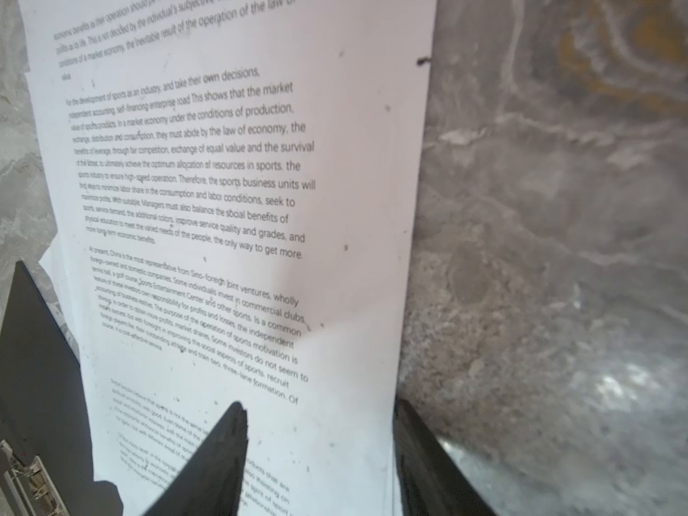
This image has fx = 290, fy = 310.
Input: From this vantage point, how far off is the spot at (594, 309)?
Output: 2.9 in.
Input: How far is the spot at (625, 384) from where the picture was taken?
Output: 2.9 in.
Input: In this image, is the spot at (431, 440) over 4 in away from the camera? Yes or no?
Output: No.
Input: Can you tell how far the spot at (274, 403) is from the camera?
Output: 4.8 in.
